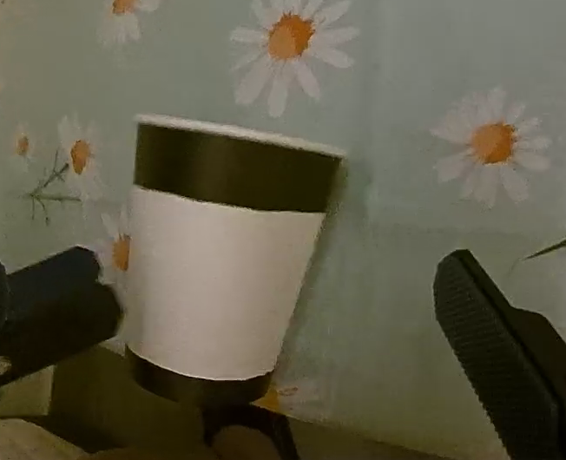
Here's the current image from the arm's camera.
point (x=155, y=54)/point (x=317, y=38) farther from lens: point (x=155, y=54)
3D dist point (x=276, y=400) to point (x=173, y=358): 5 centimeters
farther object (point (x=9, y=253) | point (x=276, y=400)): point (x=9, y=253)
